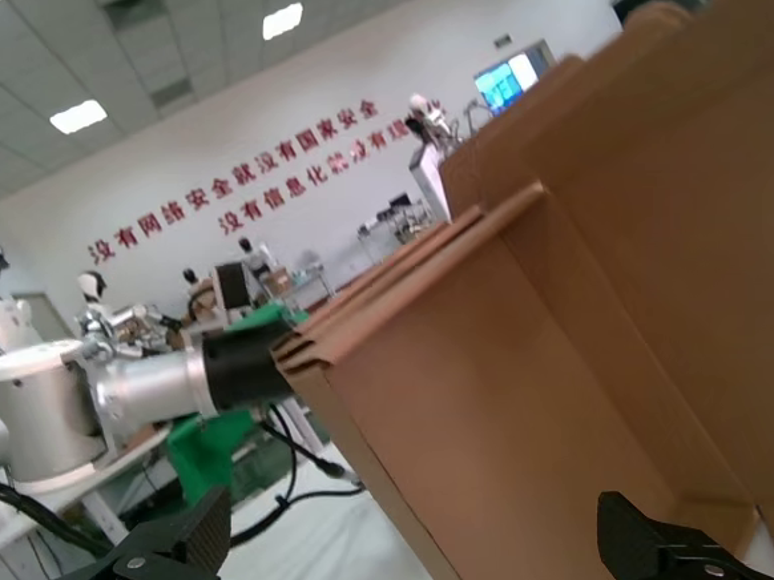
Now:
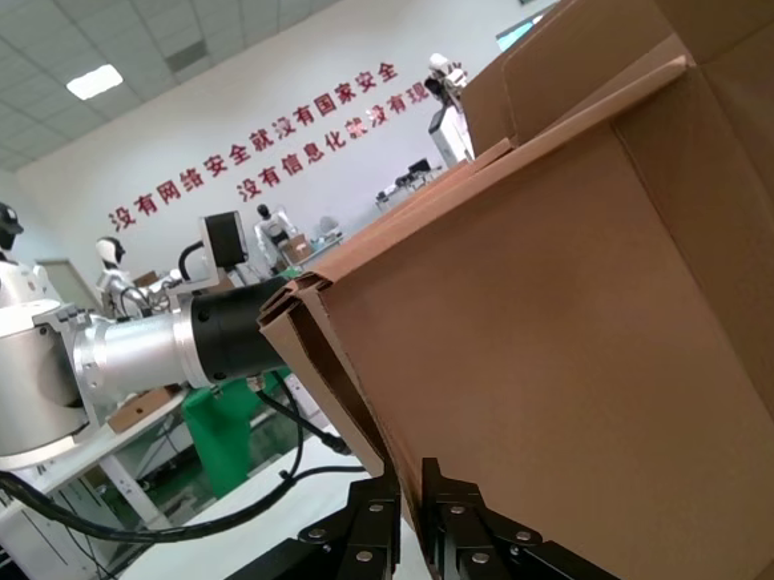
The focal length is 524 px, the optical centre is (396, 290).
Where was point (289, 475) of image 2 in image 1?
[284, 499]
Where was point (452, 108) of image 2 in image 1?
[432, 146]
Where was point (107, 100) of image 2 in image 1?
[89, 134]
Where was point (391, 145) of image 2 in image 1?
[372, 180]
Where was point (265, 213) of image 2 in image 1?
[247, 246]
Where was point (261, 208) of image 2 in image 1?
[243, 241]
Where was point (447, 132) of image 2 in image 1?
[427, 169]
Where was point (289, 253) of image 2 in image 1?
[270, 286]
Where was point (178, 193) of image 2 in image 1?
[159, 226]
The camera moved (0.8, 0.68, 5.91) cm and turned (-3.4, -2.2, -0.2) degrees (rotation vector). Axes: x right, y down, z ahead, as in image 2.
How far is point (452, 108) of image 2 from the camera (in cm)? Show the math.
In image 1: (432, 146)
Lens distortion: small
Corrected for the turn = (432, 146) rotated by (3.4, 2.2, 0.2) degrees = (454, 112)
Parallax in y = 112 - 108 = 4 px, too small to triangulate
Depth: about 423.0 cm
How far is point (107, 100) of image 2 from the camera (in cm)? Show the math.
In image 1: (89, 134)
Lens distortion: small
Corrected for the turn = (89, 134) rotated by (3.4, 2.2, 0.2) degrees = (110, 102)
Parallax in x = 110 - 107 = 3 px, too small to triangulate
Depth: about 621.6 cm
